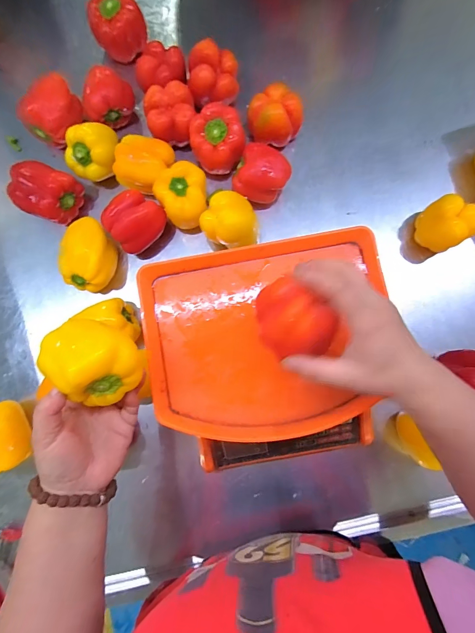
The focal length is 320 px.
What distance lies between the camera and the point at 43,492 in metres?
0.294

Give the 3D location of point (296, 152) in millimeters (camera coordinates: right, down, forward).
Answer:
(101, -282, 558)

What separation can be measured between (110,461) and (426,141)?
0.654 m

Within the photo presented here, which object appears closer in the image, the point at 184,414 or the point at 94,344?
the point at 94,344

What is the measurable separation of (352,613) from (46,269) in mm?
578

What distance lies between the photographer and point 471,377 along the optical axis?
0.401 m

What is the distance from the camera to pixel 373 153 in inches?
20.89

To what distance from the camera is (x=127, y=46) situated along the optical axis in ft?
1.753

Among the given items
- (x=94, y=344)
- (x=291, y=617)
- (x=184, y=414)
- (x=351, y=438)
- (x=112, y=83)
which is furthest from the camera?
(x=112, y=83)

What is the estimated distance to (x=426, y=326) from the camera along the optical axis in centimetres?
49.7

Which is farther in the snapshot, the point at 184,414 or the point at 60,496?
the point at 184,414

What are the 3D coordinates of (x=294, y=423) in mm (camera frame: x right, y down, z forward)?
(64, 121, 364)

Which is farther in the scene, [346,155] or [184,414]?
[346,155]

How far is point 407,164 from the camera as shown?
1.737ft

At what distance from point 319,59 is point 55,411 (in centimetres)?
87.6

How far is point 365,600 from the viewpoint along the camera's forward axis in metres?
0.215

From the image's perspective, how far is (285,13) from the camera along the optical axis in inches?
27.02

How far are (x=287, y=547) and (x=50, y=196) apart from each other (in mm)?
532

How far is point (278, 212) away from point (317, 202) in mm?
66

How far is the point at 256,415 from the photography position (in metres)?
0.367

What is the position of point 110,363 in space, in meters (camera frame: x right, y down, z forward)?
(-0.111, 0.041, 0.282)

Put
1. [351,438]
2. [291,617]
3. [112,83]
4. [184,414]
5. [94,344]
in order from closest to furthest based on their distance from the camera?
[291,617] → [94,344] → [184,414] → [351,438] → [112,83]

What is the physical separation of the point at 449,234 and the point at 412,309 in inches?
4.79
